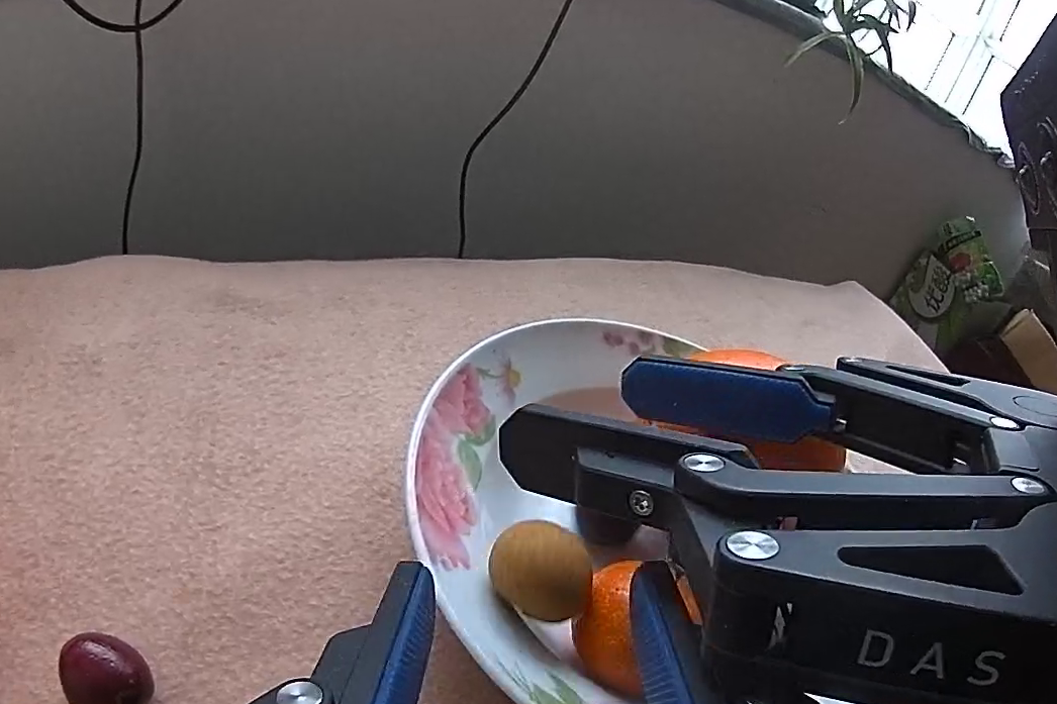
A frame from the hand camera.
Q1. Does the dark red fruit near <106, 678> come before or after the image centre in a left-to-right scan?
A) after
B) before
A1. B

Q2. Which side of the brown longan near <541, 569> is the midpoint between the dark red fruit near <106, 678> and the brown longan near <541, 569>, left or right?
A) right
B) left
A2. B

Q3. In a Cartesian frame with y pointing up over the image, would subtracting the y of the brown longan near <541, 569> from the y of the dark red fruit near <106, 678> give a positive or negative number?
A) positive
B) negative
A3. B

